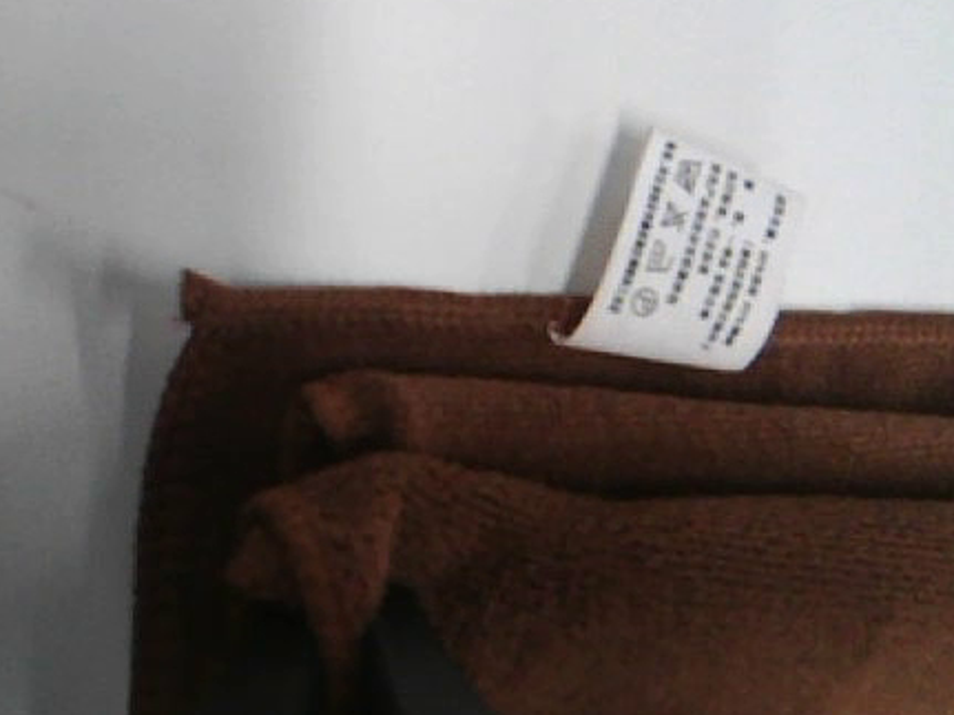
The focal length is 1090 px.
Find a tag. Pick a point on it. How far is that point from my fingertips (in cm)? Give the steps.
Where the fingertips would meet: pixel (331, 666), depth ≈ 12.1 cm
Tag: pixel (678, 253), depth ≈ 13.7 cm
Forward = object depth − fingertip depth = 13.7 − 12.1 = 1.6 cm
Right of the fingertips ≈ 4.3 cm
Down from the fingertips ≈ -4.7 cm
Straight-line distance = √(forward² + right² + down²) = √(1.6² + 4.3² + (-4.7)²) = 6.6 cm
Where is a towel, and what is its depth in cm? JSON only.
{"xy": [693, 561], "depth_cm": 12.9}
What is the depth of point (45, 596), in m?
0.122
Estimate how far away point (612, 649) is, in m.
0.125
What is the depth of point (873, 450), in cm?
14.8
